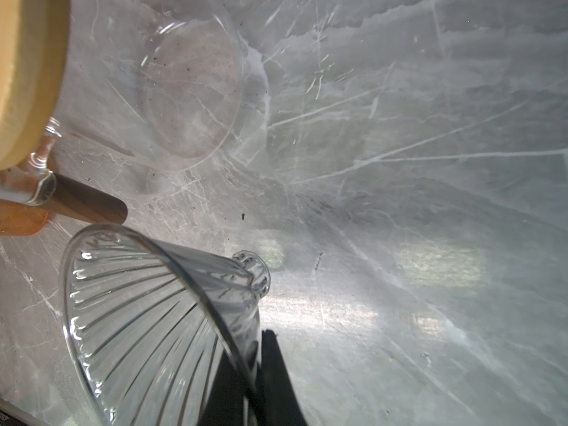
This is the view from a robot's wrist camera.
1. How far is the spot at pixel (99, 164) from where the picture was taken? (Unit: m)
Looks like 0.212 m.
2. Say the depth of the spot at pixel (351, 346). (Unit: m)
Roughly 0.167 m from the viewpoint.
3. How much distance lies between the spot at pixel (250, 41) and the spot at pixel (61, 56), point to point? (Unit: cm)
Close to 12.4 cm.
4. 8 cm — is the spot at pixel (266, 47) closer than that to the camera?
No
